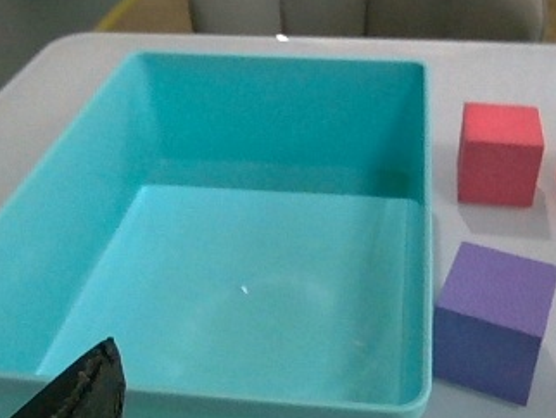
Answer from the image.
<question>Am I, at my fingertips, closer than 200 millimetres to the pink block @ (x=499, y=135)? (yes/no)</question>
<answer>No</answer>
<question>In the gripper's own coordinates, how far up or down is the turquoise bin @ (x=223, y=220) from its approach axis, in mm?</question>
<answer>You'd move 219 millimetres down.</answer>
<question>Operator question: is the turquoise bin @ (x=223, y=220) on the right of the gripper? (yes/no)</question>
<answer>No</answer>
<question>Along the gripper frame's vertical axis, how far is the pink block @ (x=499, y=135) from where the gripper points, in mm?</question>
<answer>Move the gripper 154 millimetres down.</answer>
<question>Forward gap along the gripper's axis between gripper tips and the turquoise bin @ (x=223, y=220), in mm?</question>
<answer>The turquoise bin @ (x=223, y=220): 372 millimetres.</answer>
